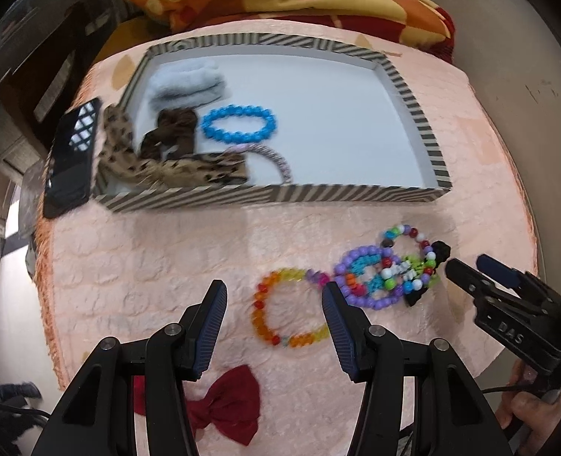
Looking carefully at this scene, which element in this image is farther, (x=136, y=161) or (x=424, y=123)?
(x=424, y=123)

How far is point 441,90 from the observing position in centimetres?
29.9

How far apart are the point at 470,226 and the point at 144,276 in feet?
1.196

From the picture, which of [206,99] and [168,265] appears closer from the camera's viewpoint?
[168,265]

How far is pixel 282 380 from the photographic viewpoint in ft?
0.497

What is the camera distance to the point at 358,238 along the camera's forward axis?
192mm

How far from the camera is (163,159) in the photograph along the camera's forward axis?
17.0cm

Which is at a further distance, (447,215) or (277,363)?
(447,215)

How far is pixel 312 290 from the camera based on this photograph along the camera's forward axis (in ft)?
0.573

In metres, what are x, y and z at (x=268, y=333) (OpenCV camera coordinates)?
(-0.009, 0.078, 0.158)

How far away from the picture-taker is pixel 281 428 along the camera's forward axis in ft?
0.454

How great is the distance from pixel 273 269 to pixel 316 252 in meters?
0.038

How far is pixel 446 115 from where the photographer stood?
0.278 m

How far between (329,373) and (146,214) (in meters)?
0.203

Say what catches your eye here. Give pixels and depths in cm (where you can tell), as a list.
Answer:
- pale grey scrunchie (190, 82): 17.8 cm
- red bow (223, 402): 13.0 cm
- blue bracelet (239, 122)
- phone (71, 157)
- striped box (421, 115): 20.8 cm
- orange bracelet (265, 316)

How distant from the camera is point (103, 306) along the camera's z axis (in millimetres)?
145

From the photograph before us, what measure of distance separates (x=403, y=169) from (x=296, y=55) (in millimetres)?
205

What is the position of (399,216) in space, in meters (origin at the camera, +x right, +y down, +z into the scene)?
(0.117, -0.012, 0.204)
